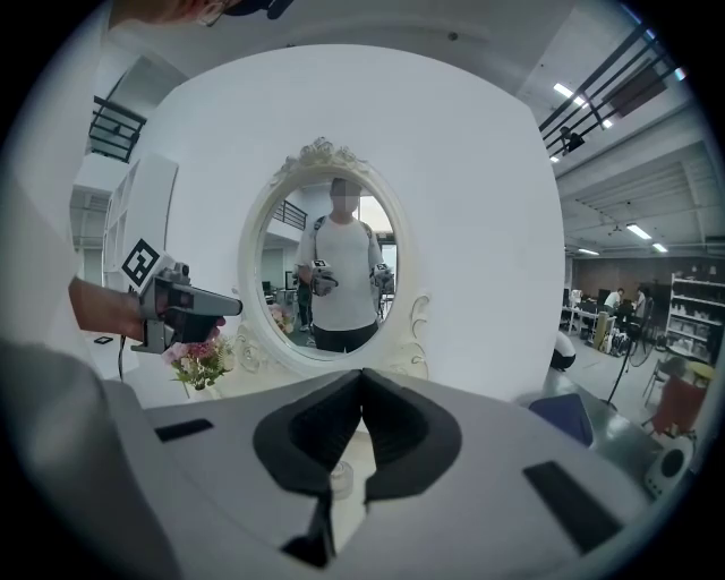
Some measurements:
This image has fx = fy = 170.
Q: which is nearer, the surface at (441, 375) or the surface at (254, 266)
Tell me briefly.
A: The surface at (441, 375), it seems.
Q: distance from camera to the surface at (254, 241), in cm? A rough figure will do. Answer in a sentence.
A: It's roughly 48 centimetres from the lens.
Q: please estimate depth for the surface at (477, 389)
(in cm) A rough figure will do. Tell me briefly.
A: Roughly 44 centimetres from the viewpoint.
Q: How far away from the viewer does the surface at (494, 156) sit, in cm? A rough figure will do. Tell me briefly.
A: Roughly 37 centimetres.
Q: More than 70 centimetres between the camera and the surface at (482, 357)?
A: Nope
